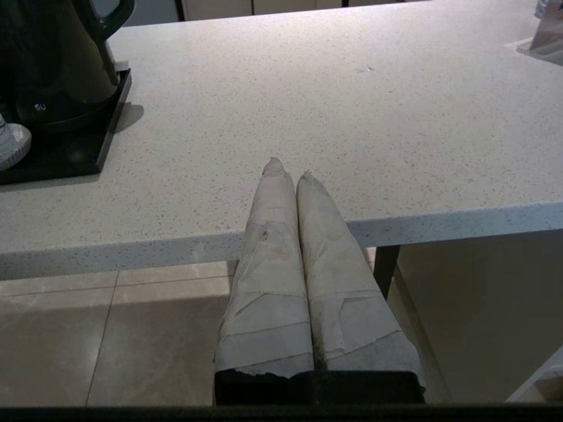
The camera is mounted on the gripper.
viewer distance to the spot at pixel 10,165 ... 37 cm
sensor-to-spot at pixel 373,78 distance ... 49 cm
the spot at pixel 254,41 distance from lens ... 58 cm
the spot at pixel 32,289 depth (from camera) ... 120 cm
